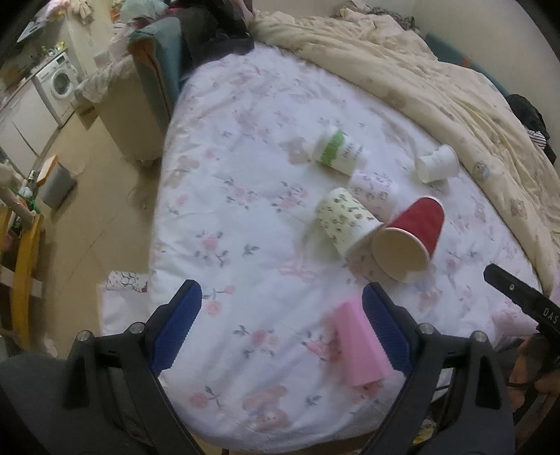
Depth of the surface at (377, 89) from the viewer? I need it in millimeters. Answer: 455 millimetres
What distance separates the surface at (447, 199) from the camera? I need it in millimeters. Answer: 342 millimetres
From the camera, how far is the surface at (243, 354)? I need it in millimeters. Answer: 203 millimetres
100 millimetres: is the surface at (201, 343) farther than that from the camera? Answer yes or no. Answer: yes
